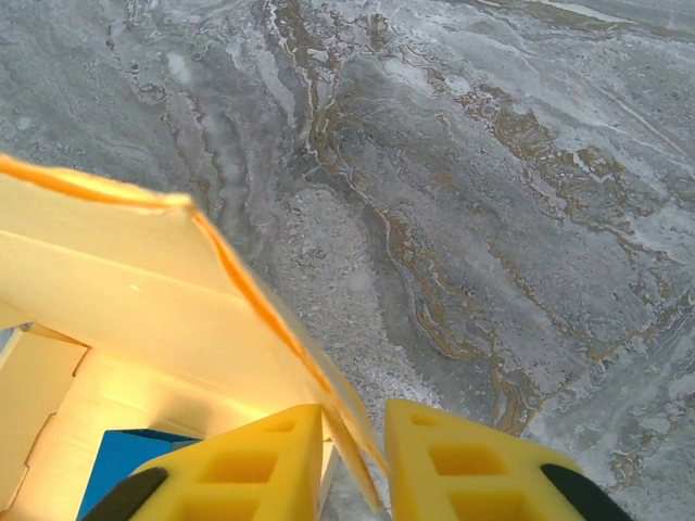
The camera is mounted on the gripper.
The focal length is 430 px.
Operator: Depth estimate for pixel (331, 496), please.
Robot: 19 centimeters
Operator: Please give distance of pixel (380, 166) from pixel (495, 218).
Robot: 7 centimeters
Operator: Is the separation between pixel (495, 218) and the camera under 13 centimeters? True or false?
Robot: False
